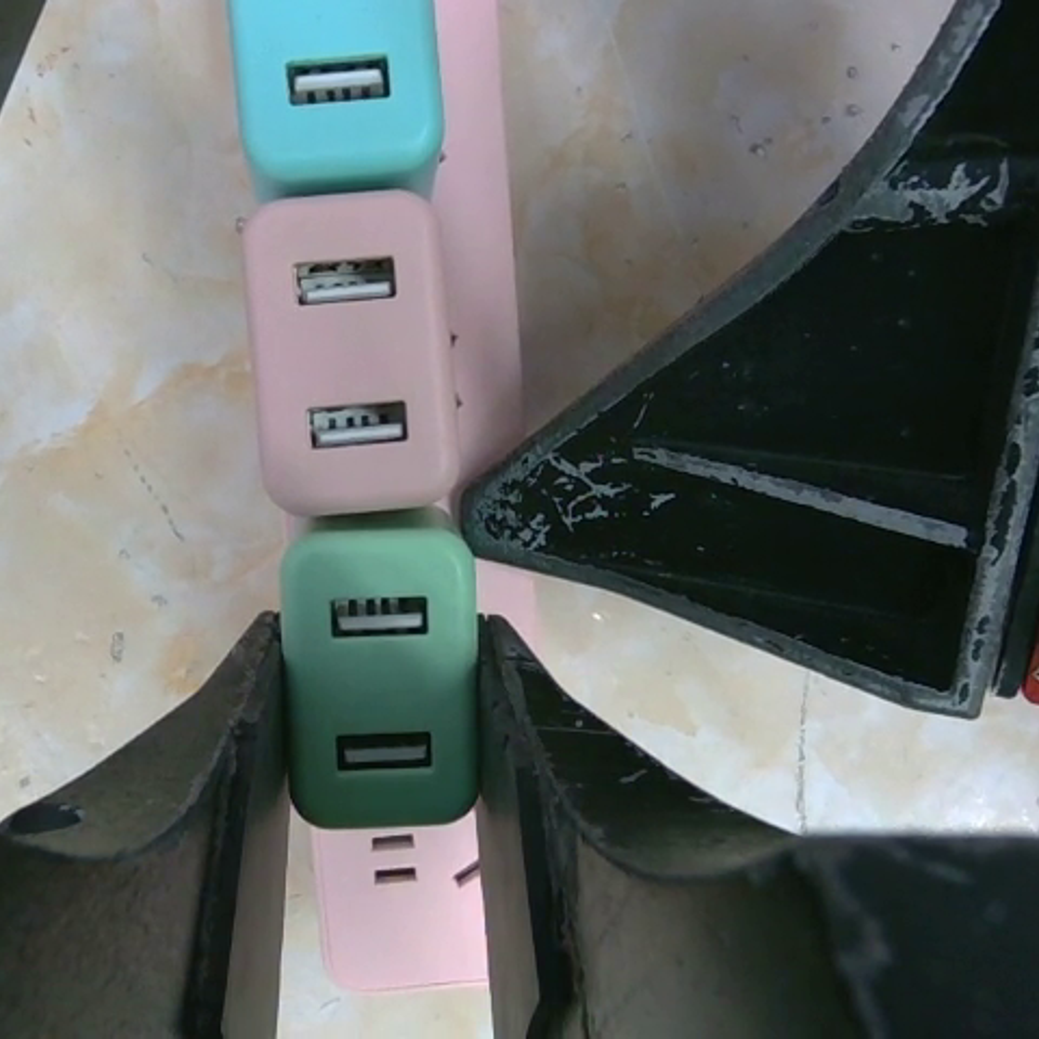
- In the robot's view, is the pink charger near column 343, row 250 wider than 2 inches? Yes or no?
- No
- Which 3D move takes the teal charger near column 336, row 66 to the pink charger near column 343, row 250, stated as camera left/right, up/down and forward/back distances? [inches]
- 0.0 inches to the right / 0.9 inches down / 0.0 inches forward
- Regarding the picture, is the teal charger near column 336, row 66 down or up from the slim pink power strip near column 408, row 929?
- Up
